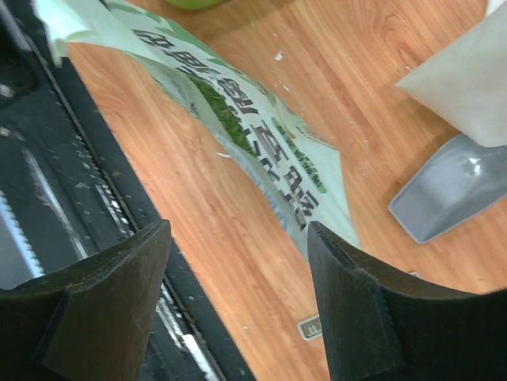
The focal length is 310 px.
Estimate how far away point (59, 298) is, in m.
0.063
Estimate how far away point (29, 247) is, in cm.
36.9
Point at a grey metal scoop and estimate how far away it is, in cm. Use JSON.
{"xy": [462, 180], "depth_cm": 35.4}
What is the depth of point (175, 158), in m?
0.375
